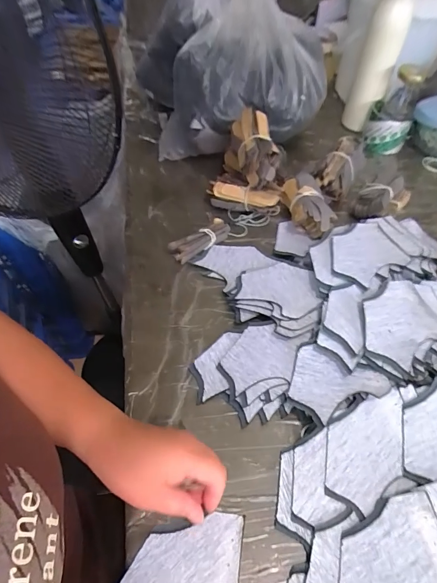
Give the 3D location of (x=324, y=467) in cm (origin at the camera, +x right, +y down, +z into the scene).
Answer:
(11.2, 18.6, 33.3)

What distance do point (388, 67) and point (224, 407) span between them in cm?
69.3

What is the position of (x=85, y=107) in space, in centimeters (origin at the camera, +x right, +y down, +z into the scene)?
(-14.0, -18.7, 44.1)

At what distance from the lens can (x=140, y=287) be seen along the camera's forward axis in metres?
0.498

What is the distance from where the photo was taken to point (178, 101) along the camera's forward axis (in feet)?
2.084

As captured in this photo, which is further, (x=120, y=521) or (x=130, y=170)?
(x=130, y=170)

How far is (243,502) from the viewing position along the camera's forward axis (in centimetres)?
31.9

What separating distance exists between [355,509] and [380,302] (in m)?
0.242

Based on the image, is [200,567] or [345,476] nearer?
[200,567]

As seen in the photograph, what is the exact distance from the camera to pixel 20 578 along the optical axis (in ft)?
0.633

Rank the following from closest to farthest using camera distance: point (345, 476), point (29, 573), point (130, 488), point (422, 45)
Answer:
point (29, 573) → point (130, 488) → point (345, 476) → point (422, 45)

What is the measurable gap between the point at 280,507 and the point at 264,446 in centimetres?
6.4

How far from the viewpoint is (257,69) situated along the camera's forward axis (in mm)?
649

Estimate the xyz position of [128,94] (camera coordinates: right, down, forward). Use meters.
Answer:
(-0.179, -0.385, 0.842)

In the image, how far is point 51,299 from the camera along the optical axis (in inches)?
41.49

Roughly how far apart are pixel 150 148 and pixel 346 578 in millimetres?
700

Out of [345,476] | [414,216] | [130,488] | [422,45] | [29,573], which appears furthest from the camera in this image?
[422,45]

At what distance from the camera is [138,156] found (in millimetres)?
697

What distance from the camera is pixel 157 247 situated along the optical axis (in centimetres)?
55.2

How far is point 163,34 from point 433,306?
575 mm

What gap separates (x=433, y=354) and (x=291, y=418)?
186 millimetres

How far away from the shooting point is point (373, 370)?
37.9cm

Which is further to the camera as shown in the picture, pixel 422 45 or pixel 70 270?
pixel 70 270
